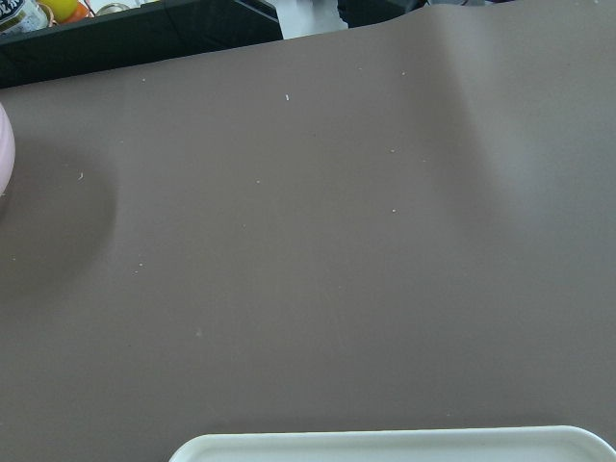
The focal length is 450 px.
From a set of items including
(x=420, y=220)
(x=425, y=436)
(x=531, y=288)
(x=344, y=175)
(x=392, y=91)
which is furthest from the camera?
(x=392, y=91)

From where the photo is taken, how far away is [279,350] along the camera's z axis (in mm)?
348

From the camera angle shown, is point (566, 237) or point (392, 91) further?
point (392, 91)

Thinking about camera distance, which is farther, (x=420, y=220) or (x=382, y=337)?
(x=420, y=220)

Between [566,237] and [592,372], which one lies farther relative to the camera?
[566,237]

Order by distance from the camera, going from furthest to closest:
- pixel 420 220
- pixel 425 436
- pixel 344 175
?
pixel 344 175
pixel 420 220
pixel 425 436

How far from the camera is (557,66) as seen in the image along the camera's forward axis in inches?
16.05

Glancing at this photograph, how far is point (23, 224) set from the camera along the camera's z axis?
42.7cm

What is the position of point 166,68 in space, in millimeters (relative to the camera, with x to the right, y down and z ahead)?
(-152, -176, 477)

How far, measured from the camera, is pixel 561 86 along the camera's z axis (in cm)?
40.0

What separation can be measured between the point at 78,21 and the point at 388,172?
34.7cm

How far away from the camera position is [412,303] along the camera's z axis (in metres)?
0.347

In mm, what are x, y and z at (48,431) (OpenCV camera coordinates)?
(-204, 156, 350)

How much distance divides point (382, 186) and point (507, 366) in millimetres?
171

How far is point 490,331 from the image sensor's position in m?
0.331

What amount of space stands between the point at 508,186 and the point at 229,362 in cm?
26.8

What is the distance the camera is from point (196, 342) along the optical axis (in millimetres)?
360

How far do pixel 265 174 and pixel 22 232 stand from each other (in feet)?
0.782

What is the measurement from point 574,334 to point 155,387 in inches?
12.46

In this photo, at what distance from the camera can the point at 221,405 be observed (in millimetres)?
339

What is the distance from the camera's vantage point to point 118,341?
36.9 cm

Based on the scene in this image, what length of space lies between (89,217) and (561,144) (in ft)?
1.399

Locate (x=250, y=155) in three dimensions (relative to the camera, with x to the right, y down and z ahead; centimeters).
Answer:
(-5.4, -7.3, 41.9)
